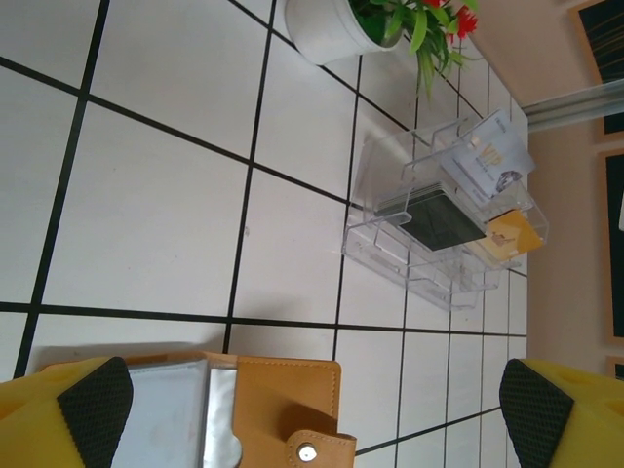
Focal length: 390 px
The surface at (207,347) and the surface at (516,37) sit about 626 mm from each other.
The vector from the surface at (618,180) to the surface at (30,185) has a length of 814 mm.
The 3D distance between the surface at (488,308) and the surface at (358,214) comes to 308 mm.
